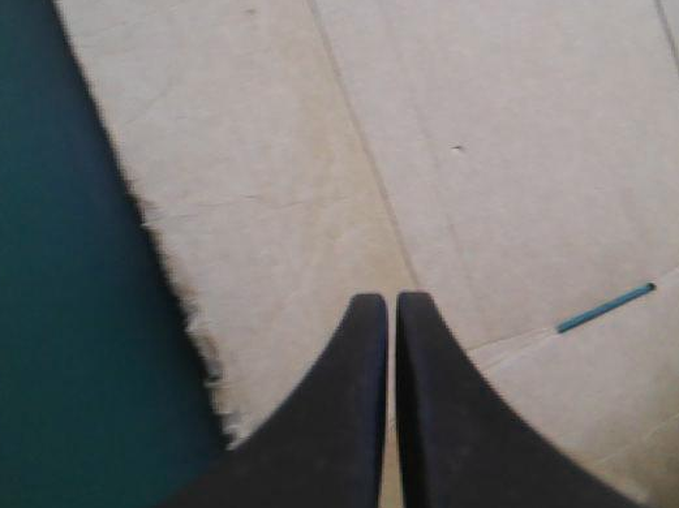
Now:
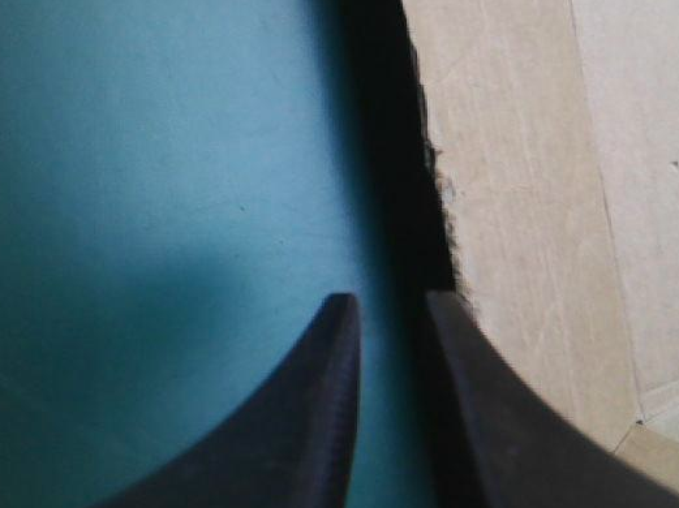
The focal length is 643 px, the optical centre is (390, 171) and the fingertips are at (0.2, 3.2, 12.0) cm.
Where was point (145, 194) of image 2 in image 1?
out of view
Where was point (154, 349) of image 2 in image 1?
out of view
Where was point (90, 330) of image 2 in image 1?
out of view
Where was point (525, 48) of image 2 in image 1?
[249, 74]
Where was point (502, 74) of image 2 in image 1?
[217, 102]
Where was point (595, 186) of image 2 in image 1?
[365, 180]
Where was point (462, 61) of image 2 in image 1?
[161, 100]
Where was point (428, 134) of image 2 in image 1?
[120, 168]
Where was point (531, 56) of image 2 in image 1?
[257, 80]
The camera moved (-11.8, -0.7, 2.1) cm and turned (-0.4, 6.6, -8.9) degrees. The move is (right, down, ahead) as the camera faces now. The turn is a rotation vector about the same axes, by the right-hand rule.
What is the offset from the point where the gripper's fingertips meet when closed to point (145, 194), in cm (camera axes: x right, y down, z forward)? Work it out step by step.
Same point in image 1: out of view, so can't triangulate
Depth by eye ≈ 17.1 cm
Right of the camera = (x - centre x) · depth / focal length = (145 - 390) · 17.1 / 643 = -6.5 cm
Down from the camera = (y - centre y) · depth / focal length = (194 - 171) · 17.1 / 643 = 0.6 cm
From the fingertips = (right, down, depth) - fingertips = (-6.5, 0.6, 17.1) - (0.2, 3.2, 12.0) = (-6.7, -2.6, 5.1) cm
Between the fingers? no
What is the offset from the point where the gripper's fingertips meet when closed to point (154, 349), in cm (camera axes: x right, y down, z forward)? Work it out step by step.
Same point in image 1: out of view, so can't triangulate
Depth by eye ≈ 17.1 cm
Right of the camera = (x - centre x) · depth / focal length = (154 - 390) · 17.1 / 643 = -6.3 cm
Down from the camera = (y - centre y) · depth / focal length = (349 - 171) · 17.1 / 643 = 4.7 cm
From the fingertips = (right, down, depth) - fingertips = (-6.3, 4.7, 17.1) - (0.2, 3.2, 12.0) = (-6.5, 1.5, 5.1) cm
Between the fingers? no
